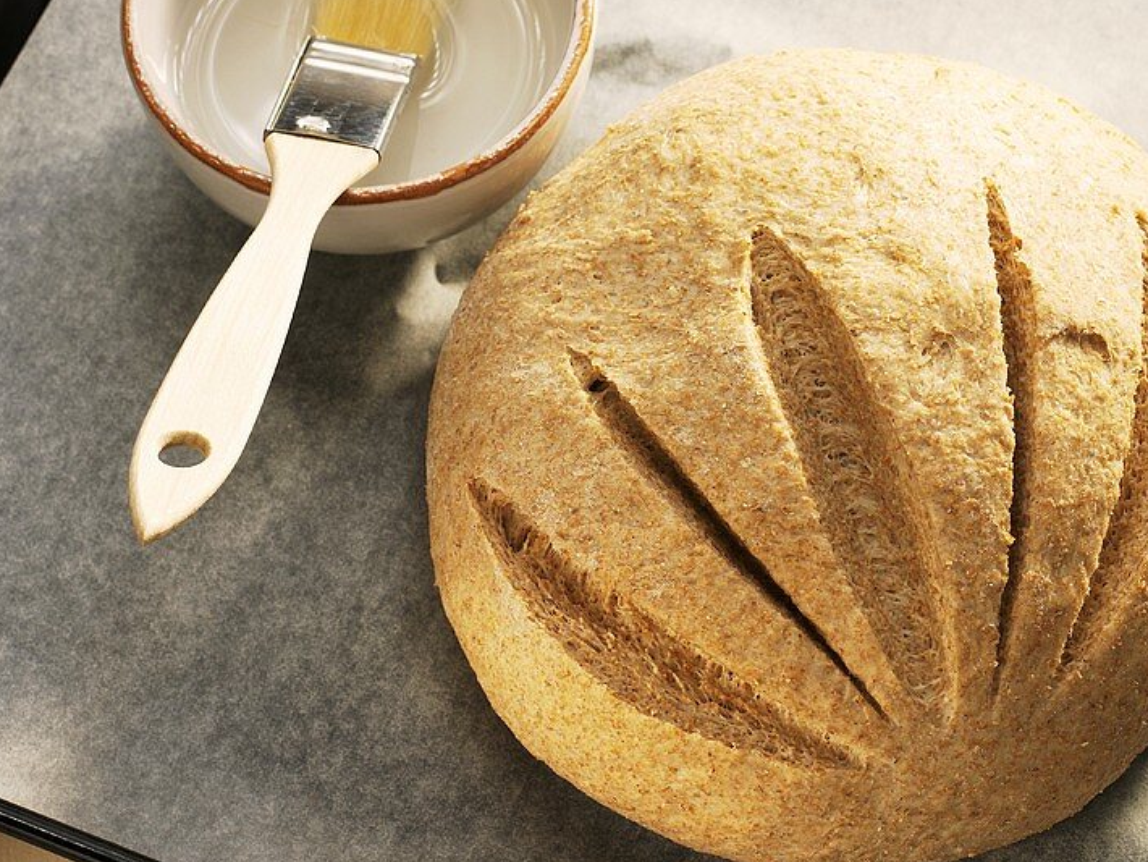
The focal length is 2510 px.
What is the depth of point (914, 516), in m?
0.60
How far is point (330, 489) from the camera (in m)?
0.68
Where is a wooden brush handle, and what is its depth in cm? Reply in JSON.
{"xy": [236, 335], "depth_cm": 61.0}
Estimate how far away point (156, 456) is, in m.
0.59
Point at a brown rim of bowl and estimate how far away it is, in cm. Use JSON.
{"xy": [443, 175], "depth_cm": 63.9}
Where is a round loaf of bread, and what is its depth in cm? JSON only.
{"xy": [854, 464], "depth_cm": 60.7}
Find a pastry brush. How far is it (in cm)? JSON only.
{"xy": [306, 183], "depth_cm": 63.3}
